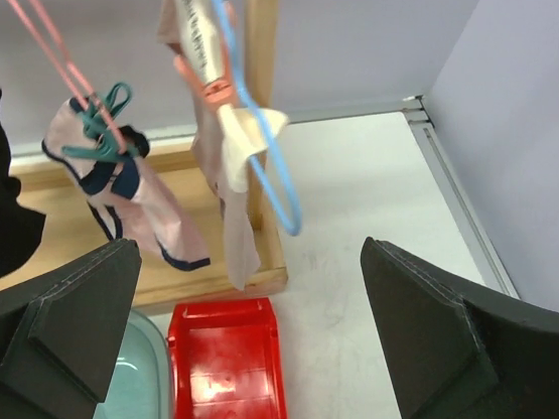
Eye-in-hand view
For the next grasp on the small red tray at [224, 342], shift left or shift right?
left
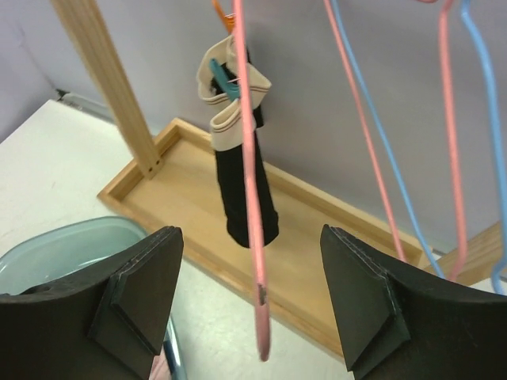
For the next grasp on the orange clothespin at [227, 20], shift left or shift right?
left
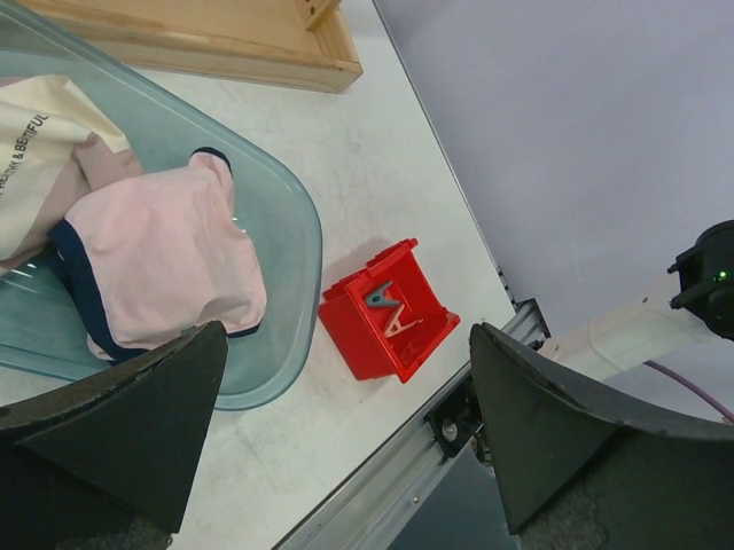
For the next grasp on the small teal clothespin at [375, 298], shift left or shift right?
right
